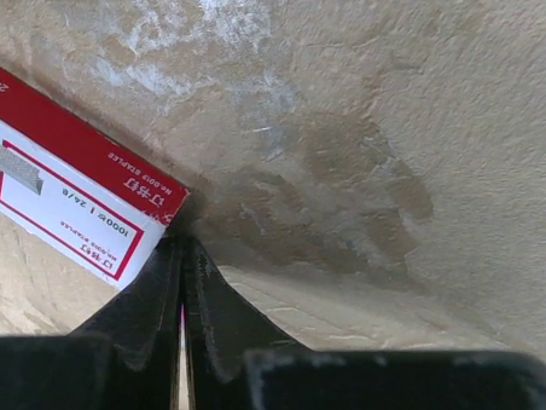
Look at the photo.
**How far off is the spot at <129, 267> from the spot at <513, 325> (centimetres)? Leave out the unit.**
9

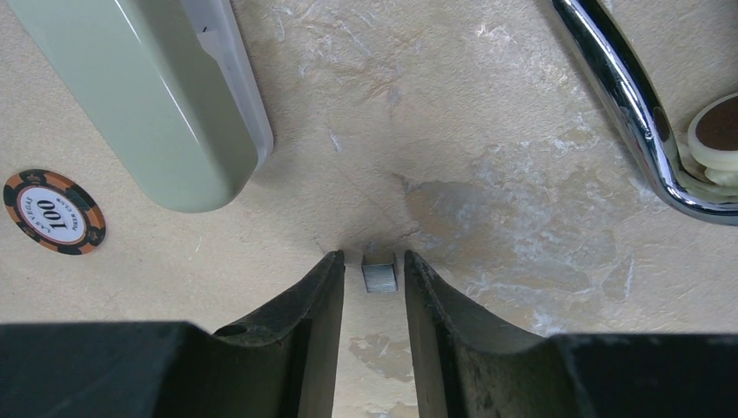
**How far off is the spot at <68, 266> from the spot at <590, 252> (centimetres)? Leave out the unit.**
23

